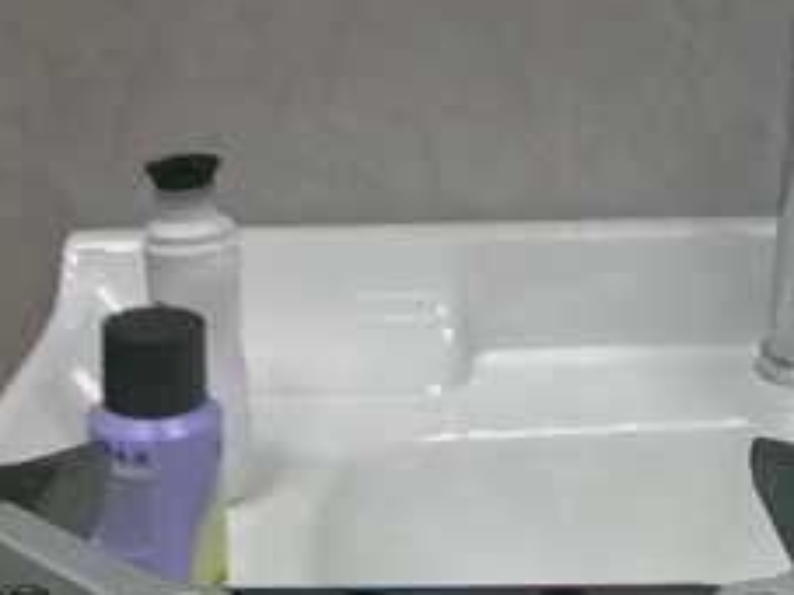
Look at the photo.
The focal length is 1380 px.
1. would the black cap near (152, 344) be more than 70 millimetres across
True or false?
false
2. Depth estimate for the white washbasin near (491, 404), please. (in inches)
26.8 inches
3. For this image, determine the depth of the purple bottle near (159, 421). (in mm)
416 millimetres
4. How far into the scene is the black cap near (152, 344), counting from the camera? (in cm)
41.6 centimetres
